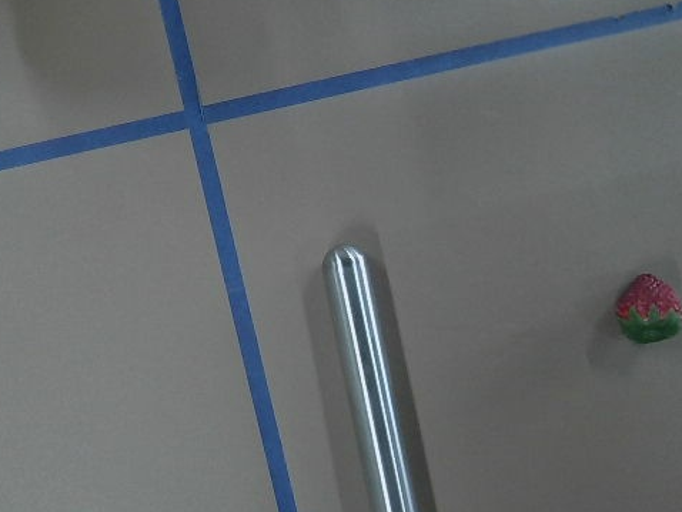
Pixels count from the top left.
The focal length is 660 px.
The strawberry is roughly 32 millimeters across.
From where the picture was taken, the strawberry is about 338 millimeters away.
